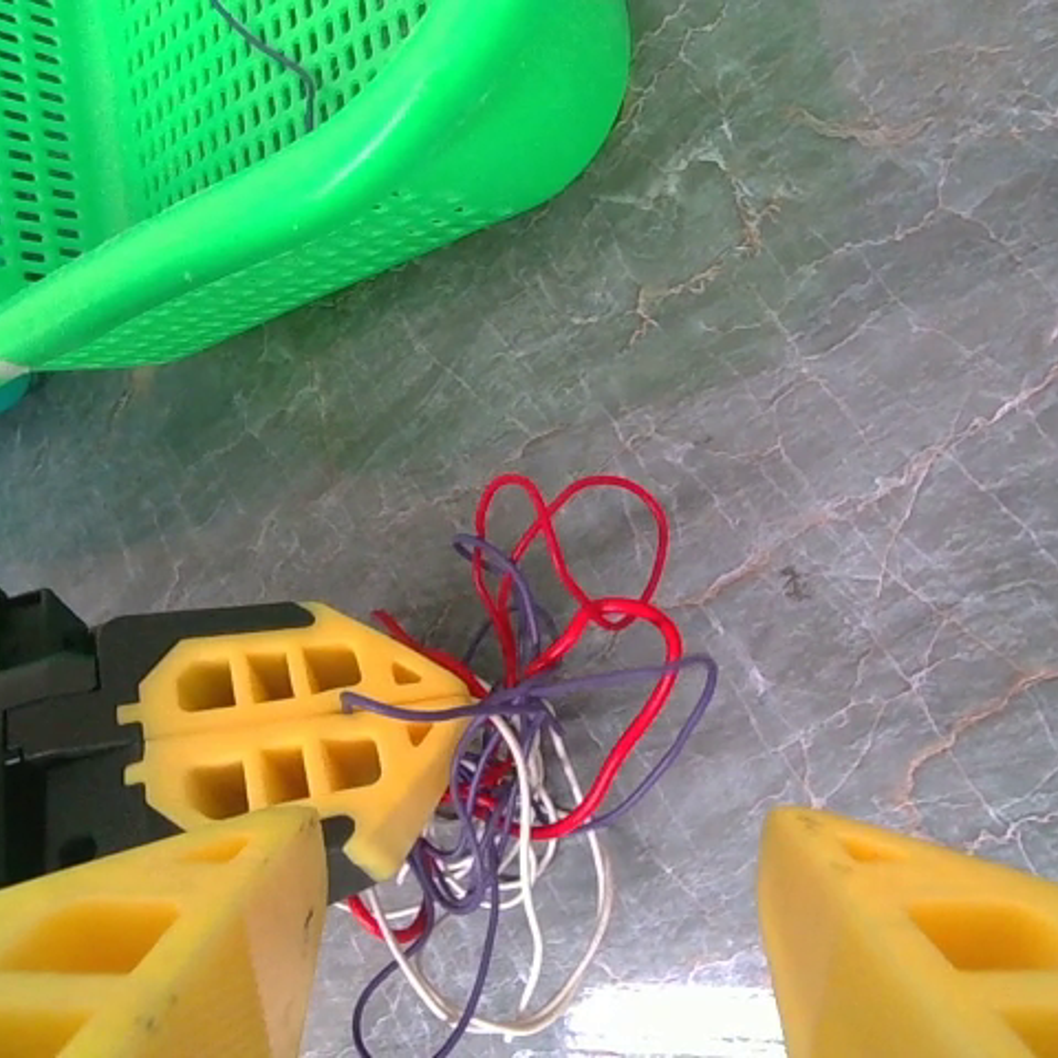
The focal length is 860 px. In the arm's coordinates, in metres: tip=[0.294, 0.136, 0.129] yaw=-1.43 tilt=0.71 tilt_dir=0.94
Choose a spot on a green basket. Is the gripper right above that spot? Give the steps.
Green basket: pixel (71, 181)
Where the gripper would land: (811, 689)
Offset right in the picture ~ -0.241 m
Offset up in the picture ~ 0.158 m
Picture right, in the arm's axes = (cos(yaw), sin(yaw)) = (cos(-1.43), sin(-1.43)) = (0.140, -0.990)
Picture up, in the arm's axes = (-sin(yaw), cos(yaw)) = (0.990, 0.140)
Move = offset right * picture right + offset up * picture up = -0.241 * (0.140, -0.990) + 0.158 * (0.990, 0.140) = (0.123, 0.261) m
New position = tip + move = (0.294, 0.136) + (0.123, 0.261) = (0.417, 0.397) m
Length of the move = sqrt(0.123**2 + 0.261**2) = 0.289 m
Lined up (within 0.02 m)? 0.289 >= 0.02, so no
